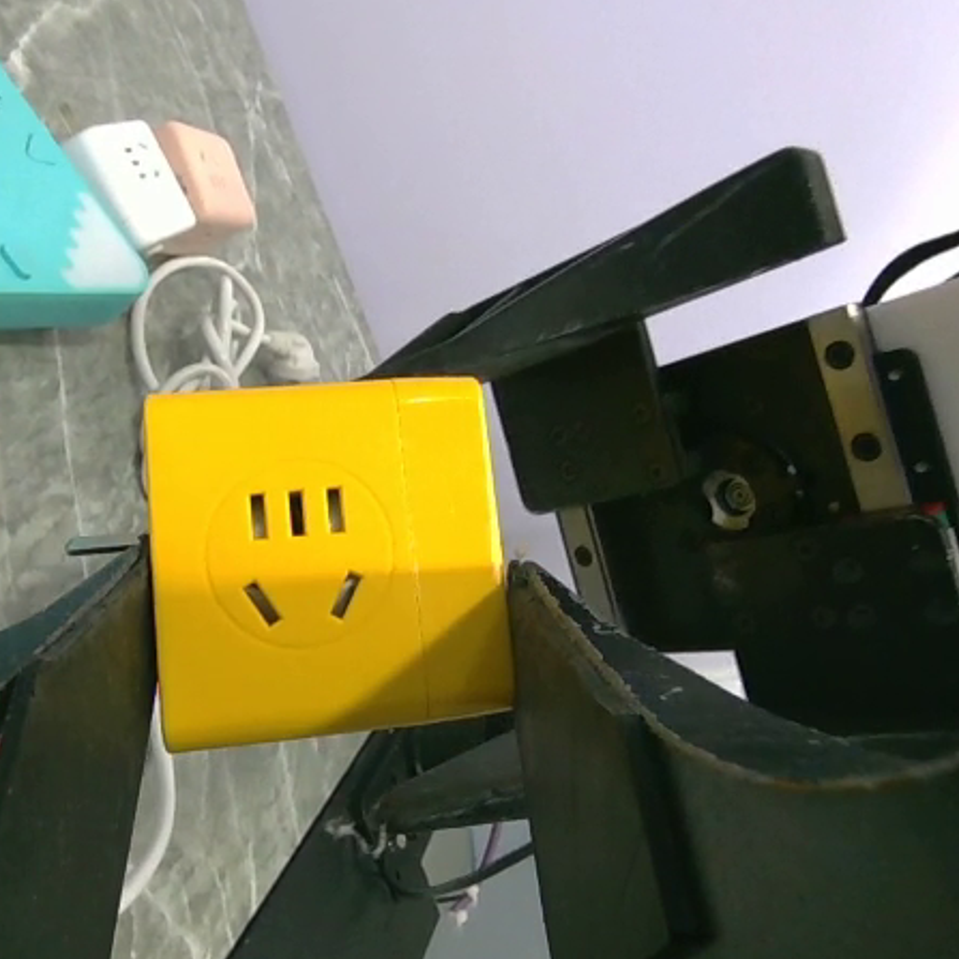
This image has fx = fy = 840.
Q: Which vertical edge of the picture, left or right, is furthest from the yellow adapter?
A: Right
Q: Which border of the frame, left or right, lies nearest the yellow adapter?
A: Left
